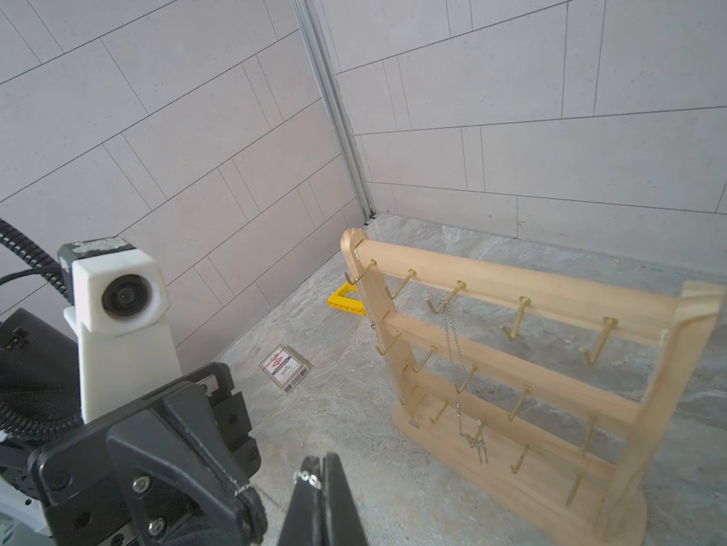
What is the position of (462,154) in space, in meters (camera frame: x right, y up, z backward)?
(0.186, 0.213, -0.664)

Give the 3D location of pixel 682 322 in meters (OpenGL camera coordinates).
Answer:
(0.138, -0.021, -0.161)

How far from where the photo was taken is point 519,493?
1.165 ft

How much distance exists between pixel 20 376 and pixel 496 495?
0.437m

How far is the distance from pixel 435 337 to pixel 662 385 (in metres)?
0.151

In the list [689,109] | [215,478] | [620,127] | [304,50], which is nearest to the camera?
[215,478]

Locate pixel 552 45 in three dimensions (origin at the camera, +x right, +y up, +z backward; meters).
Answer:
(0.246, 0.281, -0.480)

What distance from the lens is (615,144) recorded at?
49.9 cm

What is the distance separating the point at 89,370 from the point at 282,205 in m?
0.682

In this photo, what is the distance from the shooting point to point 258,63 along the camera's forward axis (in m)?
0.670

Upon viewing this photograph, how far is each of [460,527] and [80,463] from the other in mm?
371

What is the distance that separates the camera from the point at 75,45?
47.6cm

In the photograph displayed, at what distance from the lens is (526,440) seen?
0.319 m

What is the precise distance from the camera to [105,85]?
0.511 meters

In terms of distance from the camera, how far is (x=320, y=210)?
0.859 meters

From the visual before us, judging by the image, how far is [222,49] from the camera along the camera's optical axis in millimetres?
619

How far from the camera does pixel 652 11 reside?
0.409 metres

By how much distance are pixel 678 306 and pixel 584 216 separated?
480mm

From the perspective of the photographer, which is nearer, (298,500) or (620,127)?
(298,500)

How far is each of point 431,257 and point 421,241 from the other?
0.507 m

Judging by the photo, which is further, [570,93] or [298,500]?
[570,93]

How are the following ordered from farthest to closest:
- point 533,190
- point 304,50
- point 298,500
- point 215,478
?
point 304,50, point 533,190, point 215,478, point 298,500
